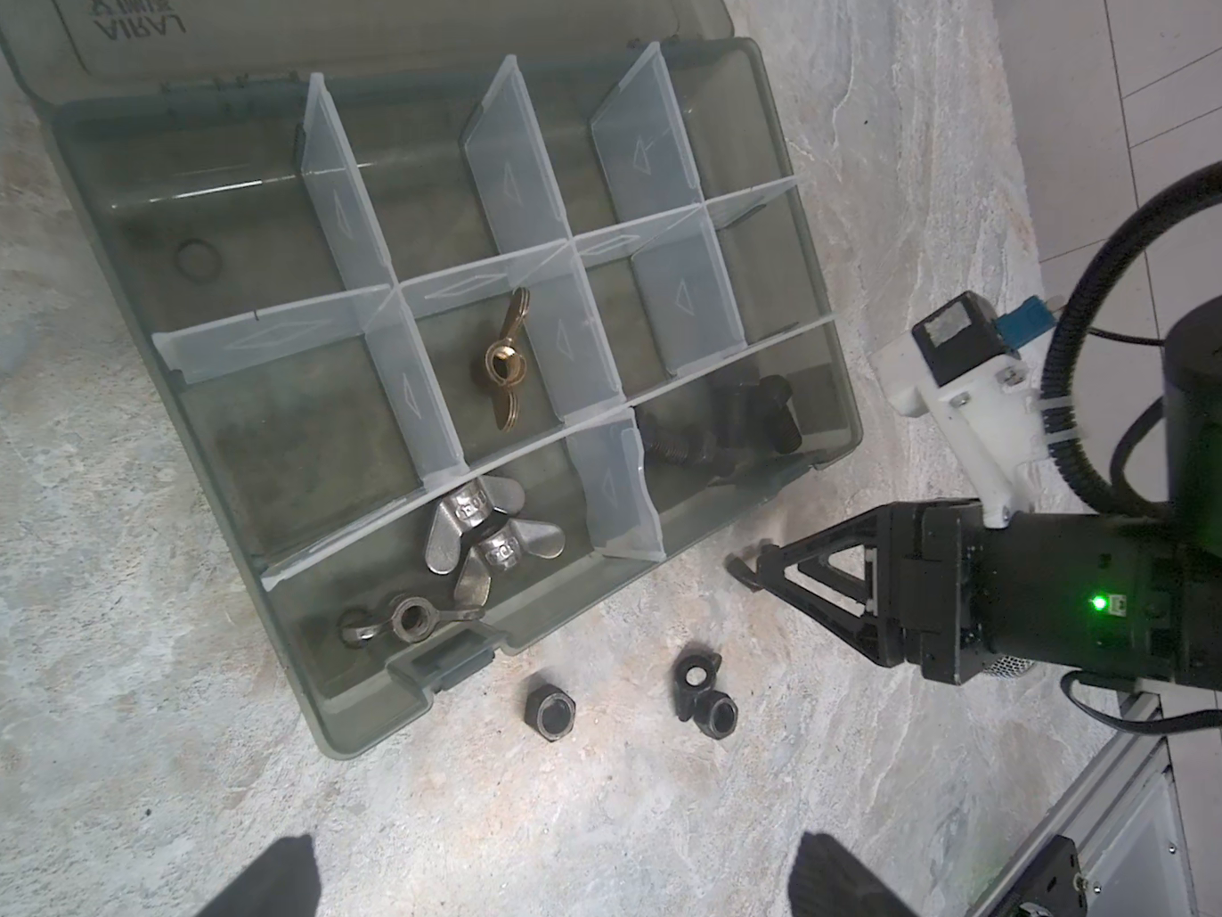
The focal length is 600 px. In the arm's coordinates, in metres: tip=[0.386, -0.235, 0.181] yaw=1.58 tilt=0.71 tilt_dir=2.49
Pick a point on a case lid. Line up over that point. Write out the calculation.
Case lid: at (106, 22)
Going straight down, the gripper lands at: (364, 697)
Offset right in the picture ≈ -0.087 m
Offset up in the picture ≈ 0.215 m
Picture right, in the arm's axes = (cos(yaw), sin(yaw)) = (cos(1.58), sin(1.58)) = (-0.009, 1.000)
Picture up, in the arm's axes = (-sin(yaw), cos(yaw)) = (-1.000, -0.009)
Move = offset right × picture right + offset up × picture up = -0.087 × (-0.009, 1.000) + 0.215 × (-1.000, -0.009) = (-0.214, -0.089) m
New position = tip + move = (0.386, -0.235) + (-0.214, -0.089) = (0.172, -0.324) m
Distance to move = √((-0.214)² + (-0.089)²) = 0.232 m
Lined up before the move (within 0.02 m)? 0.232 ≥ 0.02, so no
